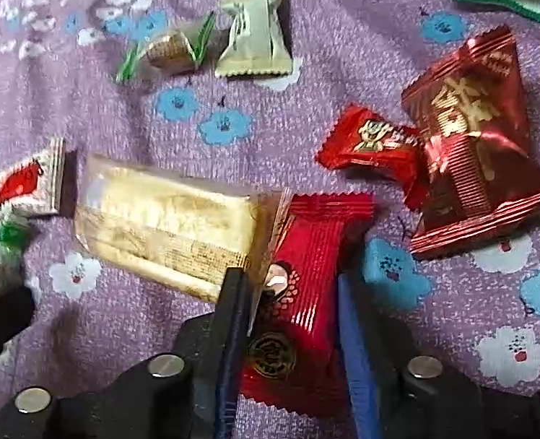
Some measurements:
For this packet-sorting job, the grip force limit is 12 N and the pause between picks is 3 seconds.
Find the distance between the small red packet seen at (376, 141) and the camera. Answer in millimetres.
Roughly 141 millimeters
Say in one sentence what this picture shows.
Your gripper's fingers are positioned around a red wrapped packet on a purple floral cloth, with other small wrapped packets scattered nearby.
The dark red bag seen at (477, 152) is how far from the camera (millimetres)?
Roughly 118 millimeters
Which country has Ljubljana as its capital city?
Slovenia
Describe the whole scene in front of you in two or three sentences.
Several small wrapped packets, which look like sweets or snacks, lie on a purple cloth printed with blue and white flowers. Their wrappers are red, dark red, gold, pale and clear with green ends. Dark gripper fingers reach in from the bottom, on either side of a red packet.
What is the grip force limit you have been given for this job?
12 N
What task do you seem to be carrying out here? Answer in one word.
Grasping
